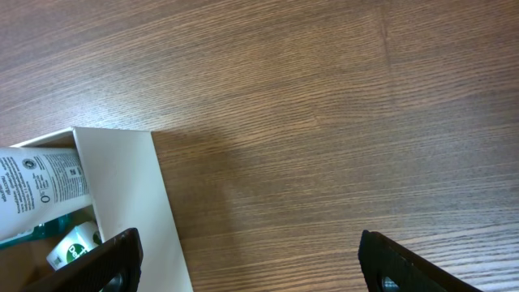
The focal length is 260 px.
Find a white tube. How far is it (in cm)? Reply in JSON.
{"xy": [44, 189], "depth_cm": 17.5}
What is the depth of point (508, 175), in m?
0.234
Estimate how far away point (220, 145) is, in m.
0.271
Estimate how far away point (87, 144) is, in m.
0.187
